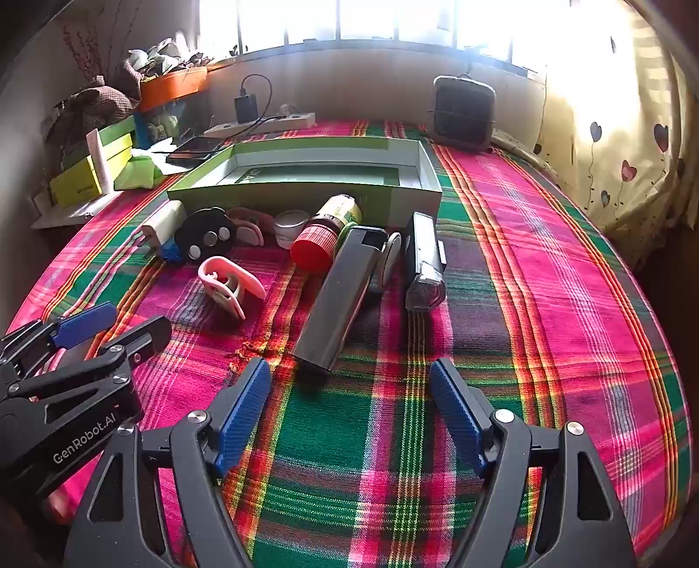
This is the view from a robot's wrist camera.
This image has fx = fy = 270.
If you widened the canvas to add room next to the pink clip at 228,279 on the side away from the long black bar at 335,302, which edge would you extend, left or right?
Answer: left
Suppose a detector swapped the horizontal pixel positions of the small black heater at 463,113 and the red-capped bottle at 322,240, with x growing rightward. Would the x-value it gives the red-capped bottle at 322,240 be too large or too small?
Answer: too large
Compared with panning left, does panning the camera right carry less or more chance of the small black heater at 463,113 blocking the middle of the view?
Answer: more
